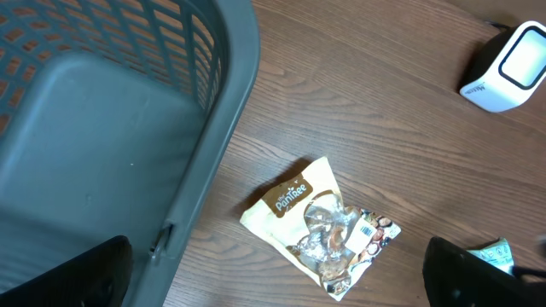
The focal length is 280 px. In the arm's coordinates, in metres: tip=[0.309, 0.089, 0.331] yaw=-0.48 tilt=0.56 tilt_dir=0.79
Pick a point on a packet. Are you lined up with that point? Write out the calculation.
Packet: at (328, 235)
Where the gripper would land: (233, 192)
Gap right in the image ≈ 0.141 m
Gap up in the image ≈ -0.062 m
Image right, in the arm's axes = (cos(yaw), sin(yaw)) = (cos(-0.48), sin(-0.48)) = (0.887, -0.462)
Image up, in the arm's axes = (-sin(yaw), cos(yaw)) = (0.462, 0.887)
Move = gap right × image right + gap up × image up = 0.141 × (0.887, -0.462) + (-0.062) × (0.462, 0.887) = (0.096, -0.120) m
New position = tip + move = (0.309, 0.089) + (0.096, -0.120) = (0.405, -0.031) m
Length of the move = √(0.096² + (-0.120)²) = 0.154 m
Lined up (within 0.02 m)? 0.154 ≥ 0.02, so no
